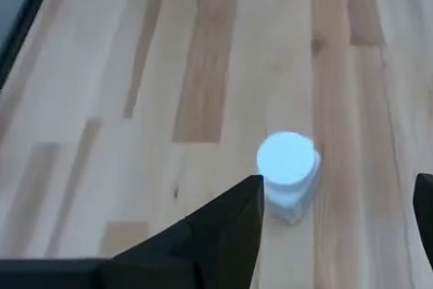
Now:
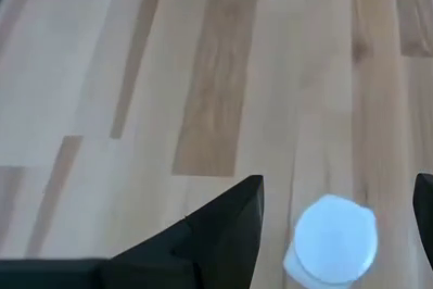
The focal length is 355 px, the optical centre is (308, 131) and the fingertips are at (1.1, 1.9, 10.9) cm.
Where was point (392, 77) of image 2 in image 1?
[343, 63]
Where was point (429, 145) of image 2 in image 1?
[373, 115]
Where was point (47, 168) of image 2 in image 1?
[75, 145]
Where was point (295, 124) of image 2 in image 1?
[267, 102]
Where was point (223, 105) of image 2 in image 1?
[210, 90]
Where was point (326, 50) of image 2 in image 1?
[290, 46]
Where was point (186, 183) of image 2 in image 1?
[183, 149]
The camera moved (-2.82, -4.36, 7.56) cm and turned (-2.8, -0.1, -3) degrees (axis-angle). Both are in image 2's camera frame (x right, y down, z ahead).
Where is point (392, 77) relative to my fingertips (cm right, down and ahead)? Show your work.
Match in image 1: (343, 63)
Lens distortion: small
Without the rotation = (343, 63) rotated by (2.8, 0.1, 3) degrees = (348, 47)
Shift in x = 348 - 392 = -44 px
Pixels from centre = 348 - 308 = 40 px
Depth = (focal length * move right - pixels from centre * move ahead) / shift = (355 * (-2.82) - 40 * 7.56) / (-44) = (-1001.1 - 302.4) / (-44) = -1303.5 / (-44) = 29.6 cm
Right of the camera = (x - centre x) * depth / focal length = (392 - 308) * 29.6 / 355 = 7.0 cm
Down from the camera = (y - centre y) * depth / focal length = (77 - 131) * 29.6 / 355 = -4.5 cm
From the fingertips = (right, down, depth) - fingertips = (7.0, -4.5, 29.6) - (1.1, 1.9, 10.9) = (5.9, -6.4, 18.7) cm
Between the fingers? no
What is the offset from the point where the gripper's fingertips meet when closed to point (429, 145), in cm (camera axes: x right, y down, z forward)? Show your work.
Match in image 1: (373, 115)
Lens distortion: small
Without the rotation = (373, 115) rotated by (2.8, 0.1, 3) degrees = (375, 101)
Shift in x = 375 - 429 = -54 px
Pixels from centre = 375 - 308 = 67 px
Depth = (focal length * move right - pixels from centre * move ahead) / shift = (355 * (-2.82) - 67 * 7.56) / (-54) = (-1001.1 - 506.52) / (-54) = -1507.62 / (-54) = 27.9 cm
Right of the camera = (x - centre x) * depth / focal length = (429 - 308) * 27.9 / 355 = 9.5 cm
Down from the camera = (y - centre y) * depth / focal length = (145 - 131) * 27.9 / 355 = 1.1 cm
From the fingertips = (right, down, depth) - fingertips = (9.5, 1.1, 27.9) - (1.1, 1.9, 10.9) = (8.4, -0.8, 17.0) cm
Between the fingers? no
